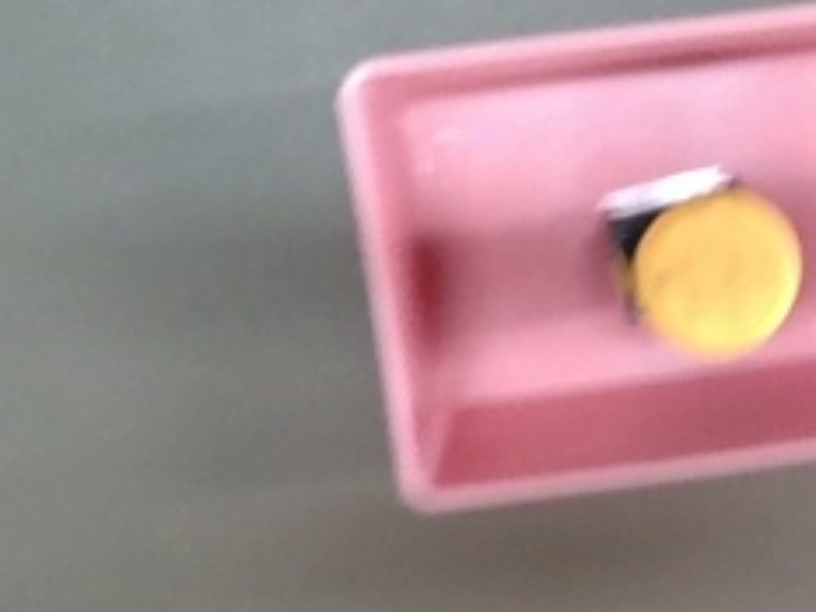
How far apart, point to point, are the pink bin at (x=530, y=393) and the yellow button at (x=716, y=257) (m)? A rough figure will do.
It comes to 0.10 meters.

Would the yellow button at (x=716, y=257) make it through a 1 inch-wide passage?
Nope.

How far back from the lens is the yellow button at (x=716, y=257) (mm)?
I'd estimate 316 millimeters.

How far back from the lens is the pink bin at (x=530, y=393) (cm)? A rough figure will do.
Depth: 40 centimeters.

